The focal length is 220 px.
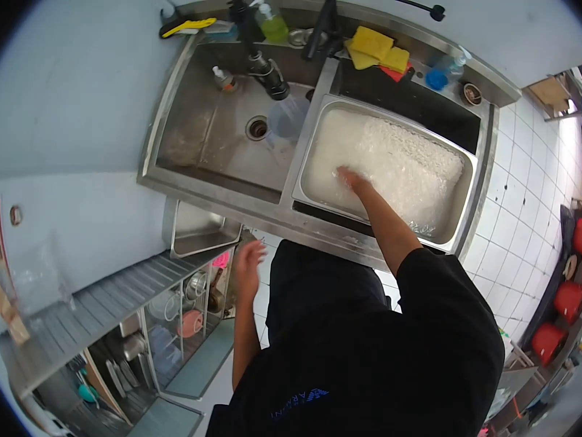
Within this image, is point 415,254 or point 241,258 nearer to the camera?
point 415,254

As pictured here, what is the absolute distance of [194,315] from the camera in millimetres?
1230

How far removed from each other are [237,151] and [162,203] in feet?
1.528

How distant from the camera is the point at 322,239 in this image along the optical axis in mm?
631

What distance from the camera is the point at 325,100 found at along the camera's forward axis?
0.575 m

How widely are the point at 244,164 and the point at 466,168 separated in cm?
99.5

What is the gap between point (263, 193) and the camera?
2.926ft

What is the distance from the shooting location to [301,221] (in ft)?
2.097

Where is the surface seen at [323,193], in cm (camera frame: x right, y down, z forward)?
(9.9, -7.6, 67.2)

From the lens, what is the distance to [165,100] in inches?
25.83

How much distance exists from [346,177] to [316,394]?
0.586 metres

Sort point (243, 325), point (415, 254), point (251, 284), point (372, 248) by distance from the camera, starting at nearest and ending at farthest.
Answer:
point (415, 254) → point (243, 325) → point (251, 284) → point (372, 248)

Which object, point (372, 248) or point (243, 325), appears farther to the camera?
point (372, 248)

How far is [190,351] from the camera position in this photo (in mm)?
1135

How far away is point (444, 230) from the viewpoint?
62.2cm

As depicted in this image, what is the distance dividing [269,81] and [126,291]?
0.867 m

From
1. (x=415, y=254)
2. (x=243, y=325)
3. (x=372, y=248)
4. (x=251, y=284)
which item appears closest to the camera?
(x=415, y=254)

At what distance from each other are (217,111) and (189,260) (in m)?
0.771

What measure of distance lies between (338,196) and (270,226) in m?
0.221

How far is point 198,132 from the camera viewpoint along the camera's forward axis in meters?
0.911

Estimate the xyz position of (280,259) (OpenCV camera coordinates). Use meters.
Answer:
(-0.043, 0.160, 0.866)

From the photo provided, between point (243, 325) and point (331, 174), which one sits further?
point (331, 174)

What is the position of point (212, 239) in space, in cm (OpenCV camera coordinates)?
(-47.7, 12.4, 130.0)
